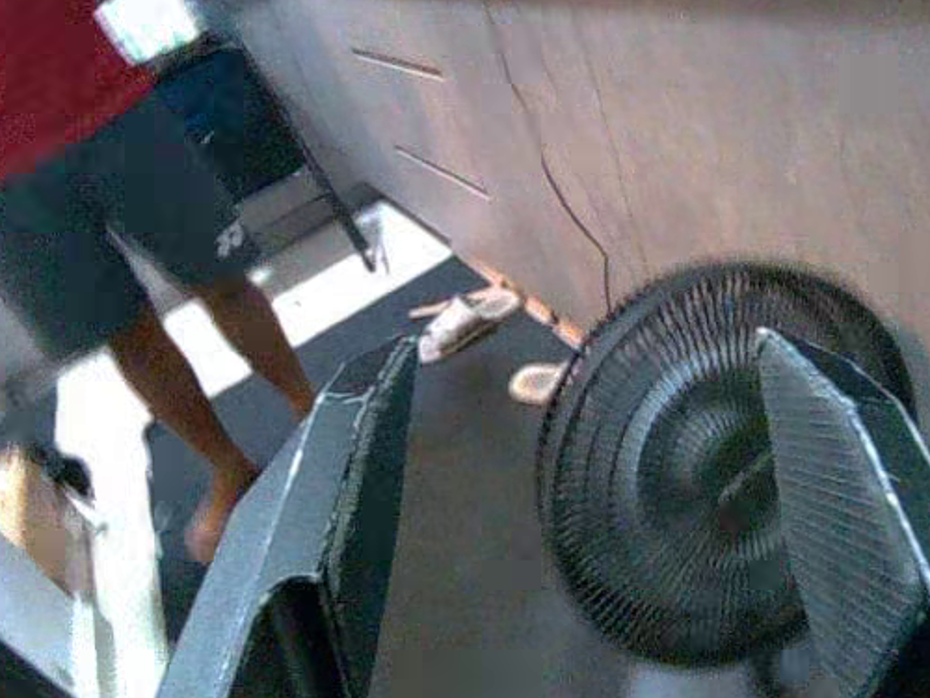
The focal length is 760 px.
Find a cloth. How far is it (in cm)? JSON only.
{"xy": [136, 183], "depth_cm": 106.6}
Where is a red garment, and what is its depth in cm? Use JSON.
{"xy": [0, 38], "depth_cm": 93.6}
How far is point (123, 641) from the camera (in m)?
1.176
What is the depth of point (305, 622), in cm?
6.8
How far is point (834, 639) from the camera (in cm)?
8.1
